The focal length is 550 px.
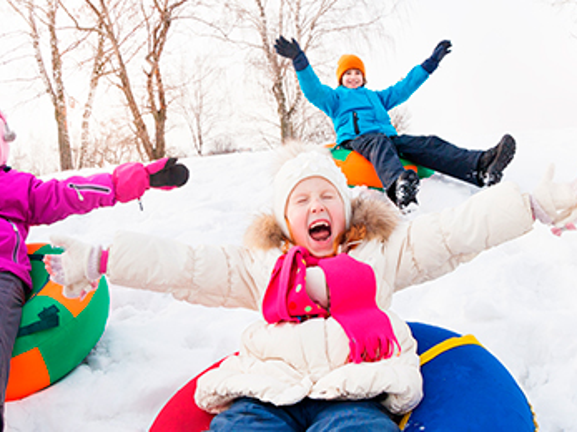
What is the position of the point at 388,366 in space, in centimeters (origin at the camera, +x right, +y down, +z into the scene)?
(28, 43, 163)

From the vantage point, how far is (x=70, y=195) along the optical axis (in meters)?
2.65

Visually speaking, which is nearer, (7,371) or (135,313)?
(7,371)

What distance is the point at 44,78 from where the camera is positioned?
12.4m

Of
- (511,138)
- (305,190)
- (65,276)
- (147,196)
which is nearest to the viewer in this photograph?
(65,276)

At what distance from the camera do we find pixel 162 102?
40.0 feet

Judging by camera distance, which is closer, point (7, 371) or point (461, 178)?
point (7, 371)

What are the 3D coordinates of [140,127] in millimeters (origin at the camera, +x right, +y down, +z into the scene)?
(-3232, -1940, 11757)

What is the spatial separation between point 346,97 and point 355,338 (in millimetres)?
3488

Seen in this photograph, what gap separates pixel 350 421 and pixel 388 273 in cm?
65

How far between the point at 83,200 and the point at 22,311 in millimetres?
664

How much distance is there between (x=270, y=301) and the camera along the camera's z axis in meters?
1.85

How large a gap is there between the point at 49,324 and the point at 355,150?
309 cm

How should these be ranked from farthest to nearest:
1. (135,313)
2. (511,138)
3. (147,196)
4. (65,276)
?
(147,196) → (511,138) → (135,313) → (65,276)

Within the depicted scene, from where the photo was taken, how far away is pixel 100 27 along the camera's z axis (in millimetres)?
11828

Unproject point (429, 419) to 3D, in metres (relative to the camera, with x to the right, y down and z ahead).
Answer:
(0.39, 0.57, 1.62)

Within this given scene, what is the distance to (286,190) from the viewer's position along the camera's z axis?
6.82ft

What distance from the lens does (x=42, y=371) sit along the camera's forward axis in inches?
84.8

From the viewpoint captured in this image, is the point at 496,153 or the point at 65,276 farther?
the point at 496,153

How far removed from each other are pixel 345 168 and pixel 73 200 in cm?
247

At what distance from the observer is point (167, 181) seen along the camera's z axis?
2598 mm

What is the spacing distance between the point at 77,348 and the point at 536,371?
1.94 metres

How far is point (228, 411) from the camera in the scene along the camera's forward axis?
1584 millimetres
